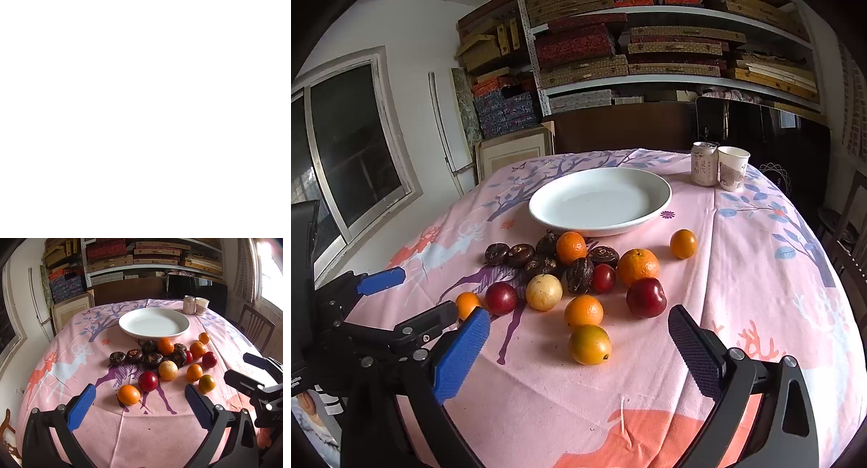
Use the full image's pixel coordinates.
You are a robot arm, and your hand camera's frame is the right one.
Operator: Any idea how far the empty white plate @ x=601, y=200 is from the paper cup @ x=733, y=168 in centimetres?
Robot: 28.3
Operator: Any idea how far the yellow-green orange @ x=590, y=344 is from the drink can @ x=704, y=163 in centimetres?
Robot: 41.8
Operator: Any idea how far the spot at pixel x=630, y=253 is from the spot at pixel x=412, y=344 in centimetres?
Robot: 21.8
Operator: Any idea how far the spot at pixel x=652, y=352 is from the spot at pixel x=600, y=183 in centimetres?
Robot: 37.7
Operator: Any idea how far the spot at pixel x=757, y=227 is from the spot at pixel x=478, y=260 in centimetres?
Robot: 46.5
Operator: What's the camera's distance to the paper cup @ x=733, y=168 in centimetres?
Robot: 34.5
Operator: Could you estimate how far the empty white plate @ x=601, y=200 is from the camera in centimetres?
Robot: 42.1
